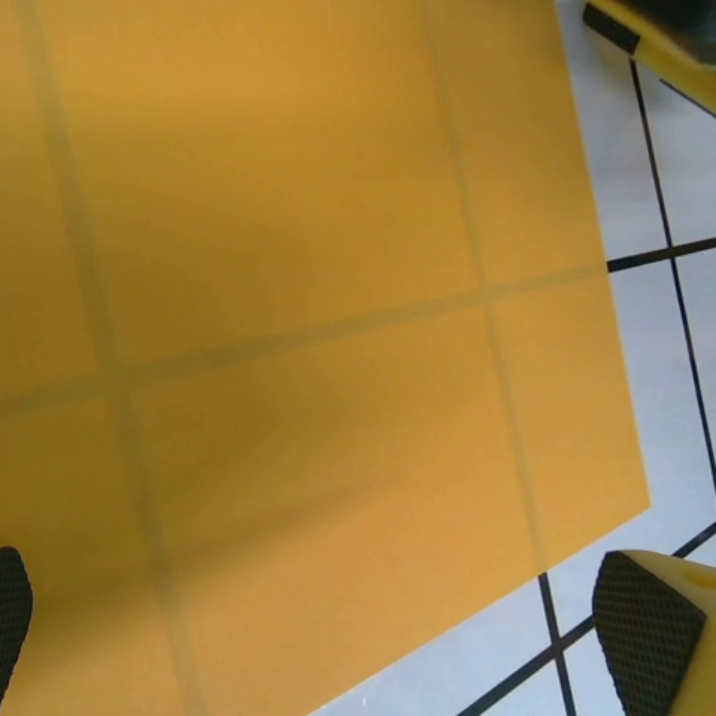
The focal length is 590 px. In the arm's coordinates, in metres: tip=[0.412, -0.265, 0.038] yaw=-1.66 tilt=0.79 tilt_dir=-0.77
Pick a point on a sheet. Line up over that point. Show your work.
Sheet: pixel (276, 300)
Going straight down, the gripper lands at: (236, 548)
Offset right in the image ≈ 0.007 m
Offset up in the image ≈ 0.051 m
Image right, in the arm's axes = (cos(yaw), sin(yaw)) = (cos(-1.66), sin(-1.66)) = (-0.089, -0.996)
Image up, in the arm's axes = (-sin(yaw), cos(yaw)) = (0.996, -0.089)
Move = offset right · image right + offset up · image up = 0.007 · (-0.089, -0.996) + 0.051 · (0.996, -0.089) = (0.050, -0.012) m
Target = tip + move = (0.412, -0.265) + (0.050, -0.012) = (0.462, -0.277) m
Distance to move = √(0.050² + (-0.012)²) = 0.051 m
Lined up before the move (within 0.02 m)? 0.051 ≥ 0.02, so no
